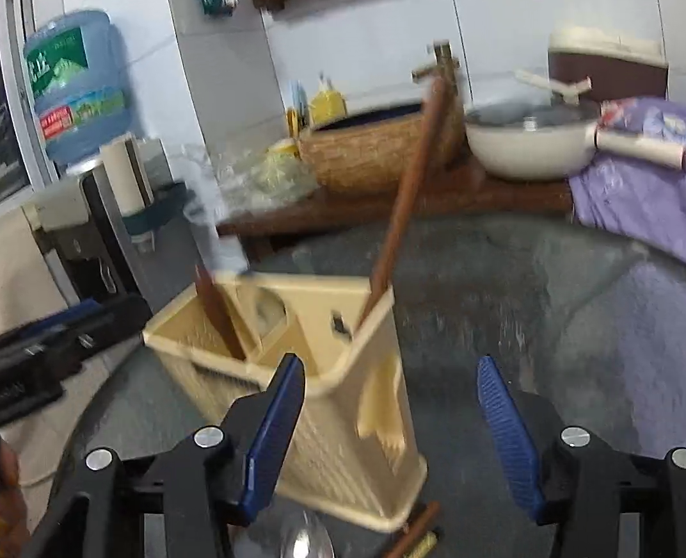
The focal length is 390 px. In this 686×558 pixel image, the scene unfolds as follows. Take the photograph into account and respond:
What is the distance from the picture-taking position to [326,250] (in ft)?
2.120

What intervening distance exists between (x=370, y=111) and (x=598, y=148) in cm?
62.6

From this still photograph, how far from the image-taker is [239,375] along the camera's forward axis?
0.567 feet

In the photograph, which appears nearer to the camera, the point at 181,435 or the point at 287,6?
the point at 181,435

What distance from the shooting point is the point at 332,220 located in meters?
0.801

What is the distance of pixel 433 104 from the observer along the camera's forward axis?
153 mm

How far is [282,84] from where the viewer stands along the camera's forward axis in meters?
1.159

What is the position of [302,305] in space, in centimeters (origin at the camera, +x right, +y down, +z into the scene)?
(-2.4, 1.6, 23.3)

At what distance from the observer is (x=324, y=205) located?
0.840 meters

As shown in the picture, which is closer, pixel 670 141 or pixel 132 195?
pixel 670 141

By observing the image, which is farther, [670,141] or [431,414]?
[670,141]

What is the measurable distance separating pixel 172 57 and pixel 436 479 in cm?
100.2

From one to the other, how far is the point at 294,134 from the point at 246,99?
0.654 ft

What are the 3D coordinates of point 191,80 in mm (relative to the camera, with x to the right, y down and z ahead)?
(-389, -477, 832)

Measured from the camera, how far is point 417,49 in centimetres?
95.9

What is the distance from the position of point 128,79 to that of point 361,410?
3.625ft

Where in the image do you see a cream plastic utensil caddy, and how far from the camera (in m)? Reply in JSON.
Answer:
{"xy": [339, 421], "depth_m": 0.161}

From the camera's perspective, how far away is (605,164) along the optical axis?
22.49 inches

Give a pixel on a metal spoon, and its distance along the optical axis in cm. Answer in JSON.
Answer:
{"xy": [308, 556], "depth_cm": 20.4}
